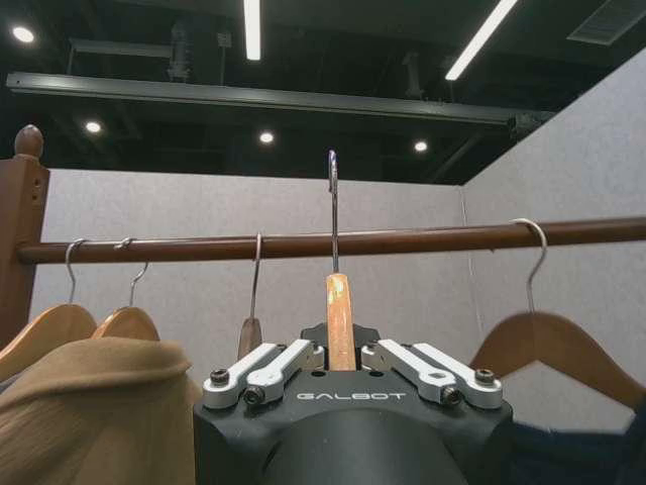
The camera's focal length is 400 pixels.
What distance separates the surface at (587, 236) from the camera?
37 centimetres
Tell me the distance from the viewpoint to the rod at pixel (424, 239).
40 centimetres
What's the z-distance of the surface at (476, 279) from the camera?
215 centimetres
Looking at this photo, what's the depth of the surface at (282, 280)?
205 centimetres
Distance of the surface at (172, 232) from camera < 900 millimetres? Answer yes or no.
no
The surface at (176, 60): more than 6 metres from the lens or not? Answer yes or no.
no
